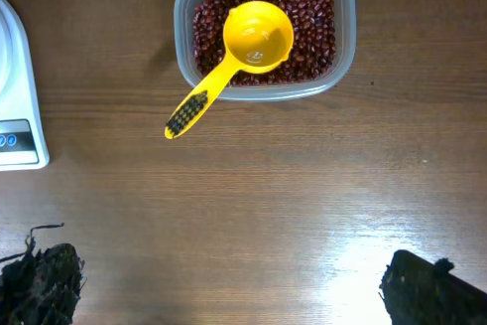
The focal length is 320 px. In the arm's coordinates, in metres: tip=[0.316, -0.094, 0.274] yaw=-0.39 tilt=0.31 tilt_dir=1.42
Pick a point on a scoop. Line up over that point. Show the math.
Scoop: at (254, 39)
Going straight down, the gripper lands at: (256, 145)
Gap right in the picture ≈ -0.002 m
Gap up in the picture ≈ 0.108 m
Picture right, in the arm's axes = (cos(yaw), sin(yaw)) = (cos(-0.39), sin(-0.39)) = (0.925, -0.380)
Picture up, in the arm's axes = (-sin(yaw), cos(yaw)) = (0.380, 0.925)
Move = gap right · picture right + gap up · picture up = -0.002 · (0.925, -0.380) + 0.108 · (0.380, 0.925) = (0.039, 0.101) m
Goal = tip + move = (0.316, -0.094) + (0.039, 0.101) = (0.355, 0.007) m
Distance to move = √(0.039² + 0.101²) = 0.108 m
Already lined up (within 0.02 m)? 0.108 ≥ 0.02, so no
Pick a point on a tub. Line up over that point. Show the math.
Tub: at (264, 89)
Going straight down, the gripper lands at: (256, 145)
Gap right in the picture ≈ 0.008 m
Gap up in the picture ≈ 0.060 m
Picture right, in the arm's axes = (cos(yaw), sin(yaw)) = (cos(-0.39), sin(-0.39)) = (0.925, -0.380)
Picture up, in the arm's axes = (-sin(yaw), cos(yaw)) = (0.380, 0.925)
Move = gap right · picture right + gap up · picture up = 0.008 · (0.925, -0.380) + 0.060 · (0.380, 0.925) = (0.030, 0.052) m
Goal = tip + move = (0.316, -0.094) + (0.030, 0.052) = (0.346, -0.042) m
Distance to move = √(0.030² + 0.052²) = 0.060 m
Already lined up (within 0.02 m)? 0.060 ≥ 0.02, so no
